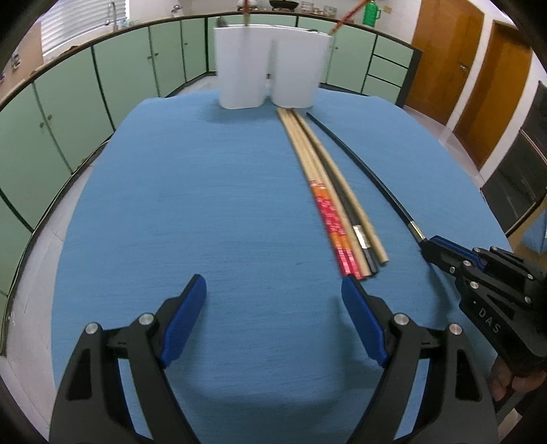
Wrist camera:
Query: How much depth separates the spot at pixel column 161, row 219 from the spot at pixel column 201, row 131?
Result: 7.1 cm.
Query: How much depth separates the spot at pixel column 309, row 314 from the blue mat @ column 204, row 204?
Result: 4.0 cm.
Query: How much depth separates the spot at pixel column 141, row 338 from the spot at pixel column 413, row 268?
Result: 8.4 cm.
Query: How much depth separates the spot at pixel column 254, row 329 from the spot at pixel column 132, row 71?
Result: 75.9 cm.
Query: The blue mat @ column 204, row 204 to the spot at pixel column 413, row 268, how far?
Result: 17.7 cm.
Query: Work out how far the spot at pixel column 309, row 314 is from the spot at pixel column 254, row 329.
Result: 3.5 cm.
Query: Calculate the distance from the spot at pixel column 161, row 219 to the spot at pixel column 201, row 131.
Result: 12.7 cm.
